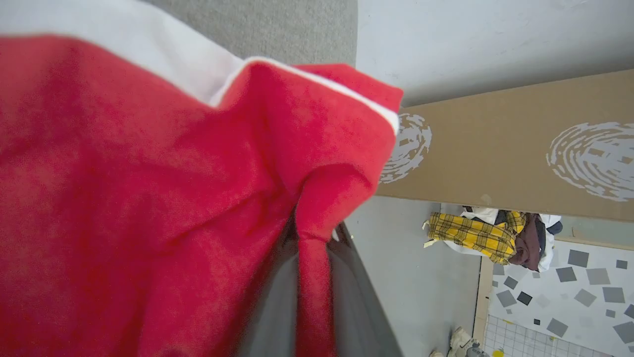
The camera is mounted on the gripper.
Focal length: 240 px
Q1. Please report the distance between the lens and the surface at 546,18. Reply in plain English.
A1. The depth of the surface at 546,18 is 30.1 cm.

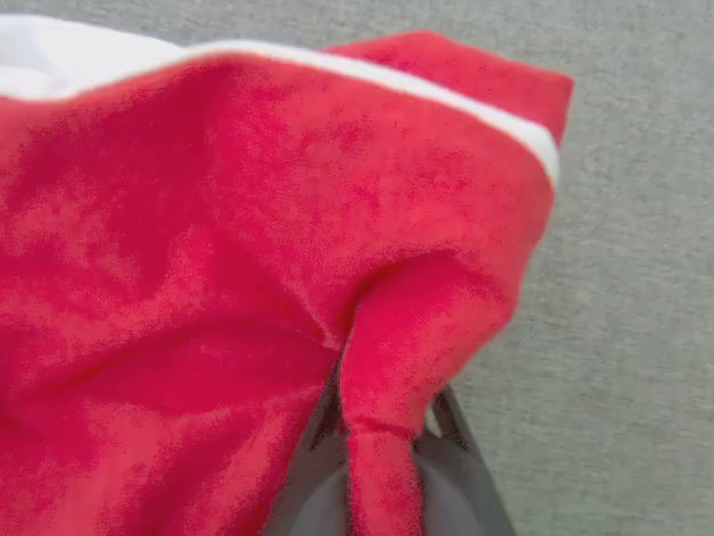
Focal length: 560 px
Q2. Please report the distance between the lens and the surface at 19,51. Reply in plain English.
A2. The depth of the surface at 19,51 is 15.3 cm.

